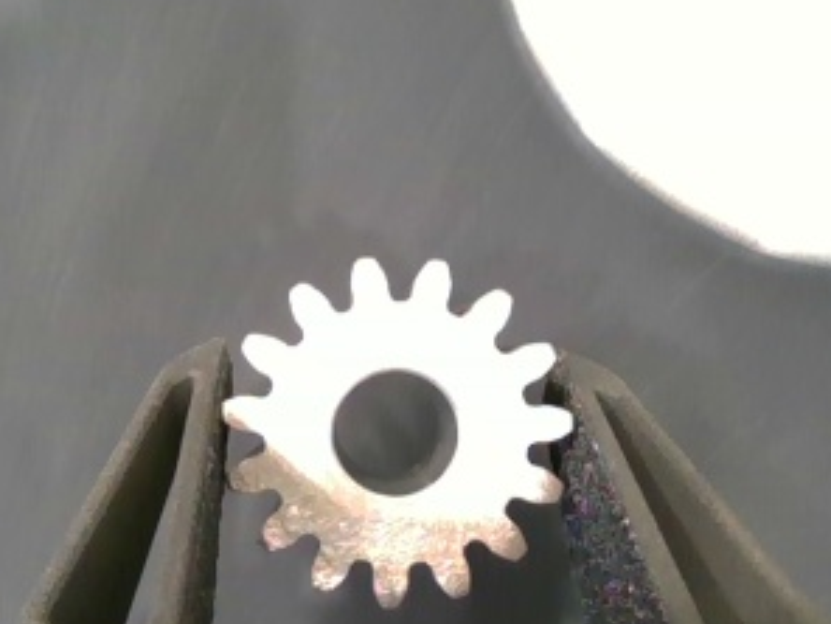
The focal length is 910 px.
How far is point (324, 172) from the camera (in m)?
0.17
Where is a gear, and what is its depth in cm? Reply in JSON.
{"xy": [388, 335], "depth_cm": 10.6}
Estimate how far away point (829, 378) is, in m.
0.16
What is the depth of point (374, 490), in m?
0.11
